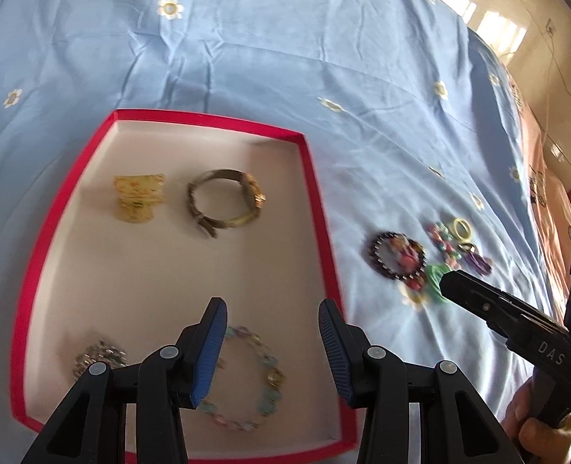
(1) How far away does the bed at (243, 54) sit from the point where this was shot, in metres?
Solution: 0.345 metres from the camera.
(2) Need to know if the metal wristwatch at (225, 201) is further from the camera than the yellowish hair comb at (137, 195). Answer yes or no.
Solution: Yes.
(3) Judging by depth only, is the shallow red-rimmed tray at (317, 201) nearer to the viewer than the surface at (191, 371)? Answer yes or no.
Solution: No.
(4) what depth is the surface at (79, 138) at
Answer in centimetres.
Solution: It's roughly 20.4 centimetres from the lens.
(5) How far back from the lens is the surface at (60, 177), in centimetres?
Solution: About 15.9 centimetres from the camera.
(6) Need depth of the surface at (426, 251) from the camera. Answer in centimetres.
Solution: Its depth is about 25.7 centimetres.
